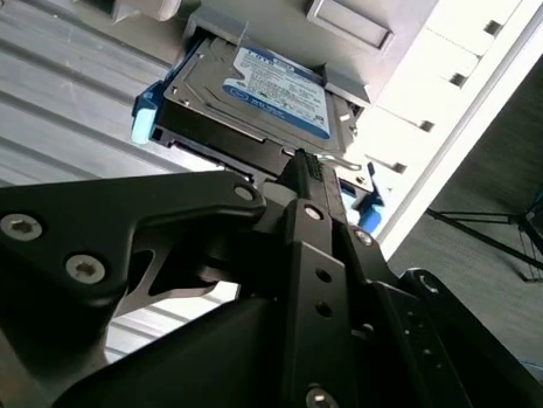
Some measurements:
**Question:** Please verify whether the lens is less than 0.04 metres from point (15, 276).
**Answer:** no

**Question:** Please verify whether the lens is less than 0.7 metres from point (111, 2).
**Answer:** yes

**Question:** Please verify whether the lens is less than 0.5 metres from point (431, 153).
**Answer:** yes

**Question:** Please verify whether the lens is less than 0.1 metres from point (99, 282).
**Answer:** yes

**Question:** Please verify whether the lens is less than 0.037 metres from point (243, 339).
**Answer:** no

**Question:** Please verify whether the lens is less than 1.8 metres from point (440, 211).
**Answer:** yes

